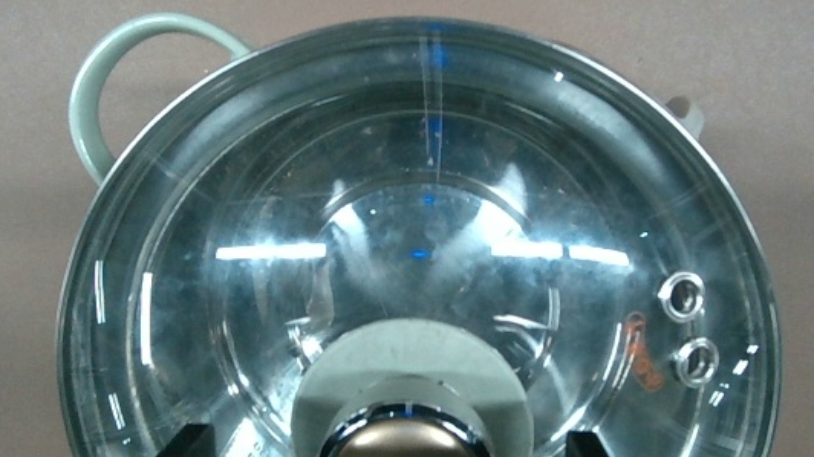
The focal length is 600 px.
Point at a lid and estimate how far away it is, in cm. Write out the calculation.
Pixel: (435, 216)
Edges: (63, 307), (773, 307)
Apparent size = 773 - 63 = 710 px
True size: about 22.3 cm
Depth = focal length * true size / apparent size = 600 * 22.3 / 710 = 18.8 cm
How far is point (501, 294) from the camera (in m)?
0.186
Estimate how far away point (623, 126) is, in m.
0.172
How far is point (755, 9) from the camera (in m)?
0.296
